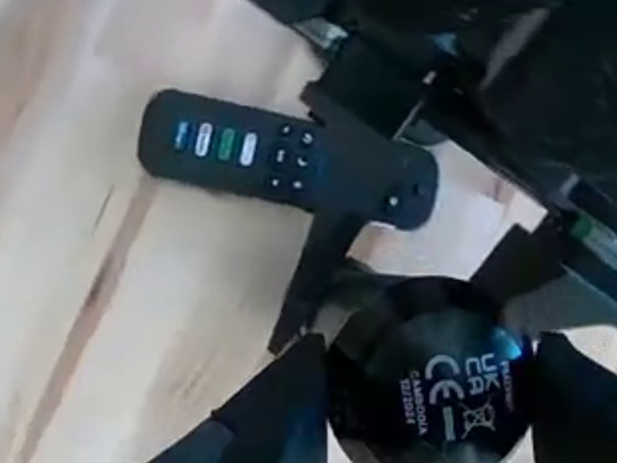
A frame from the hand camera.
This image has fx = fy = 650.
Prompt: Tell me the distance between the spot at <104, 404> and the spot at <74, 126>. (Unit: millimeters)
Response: 128 mm

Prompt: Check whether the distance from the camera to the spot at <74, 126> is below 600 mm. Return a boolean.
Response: true

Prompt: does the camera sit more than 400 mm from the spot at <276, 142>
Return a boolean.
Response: false

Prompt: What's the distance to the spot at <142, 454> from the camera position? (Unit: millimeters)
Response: 302 mm

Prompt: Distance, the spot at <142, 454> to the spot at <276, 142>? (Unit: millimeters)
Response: 155 mm

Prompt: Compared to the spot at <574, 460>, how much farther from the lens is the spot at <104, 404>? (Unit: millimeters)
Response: 225 mm

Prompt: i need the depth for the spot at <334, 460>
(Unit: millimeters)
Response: 306 mm

